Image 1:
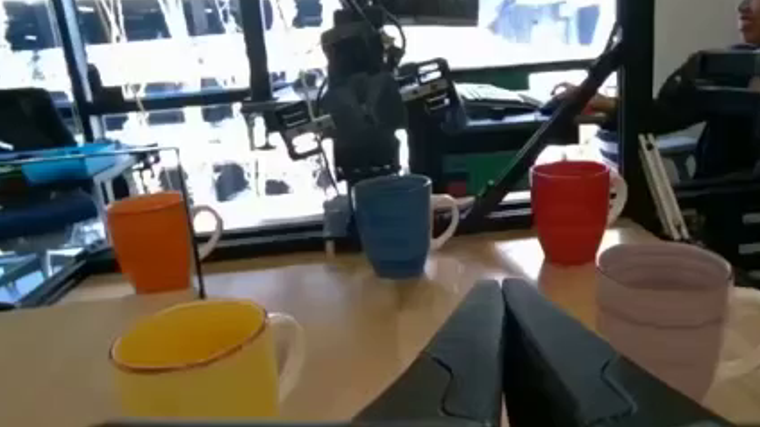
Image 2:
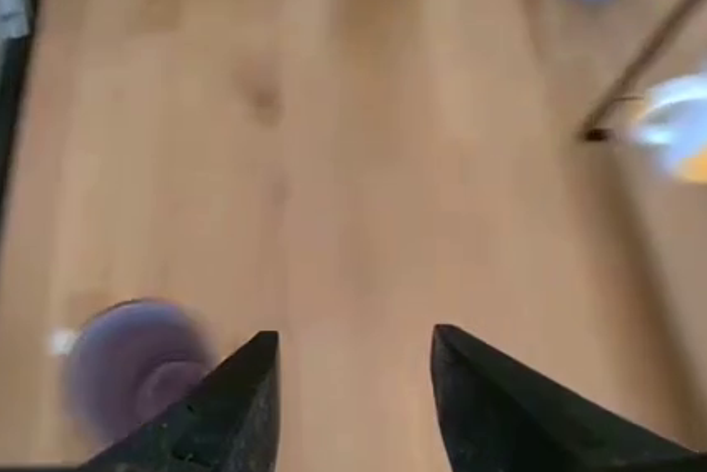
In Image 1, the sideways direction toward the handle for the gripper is right.
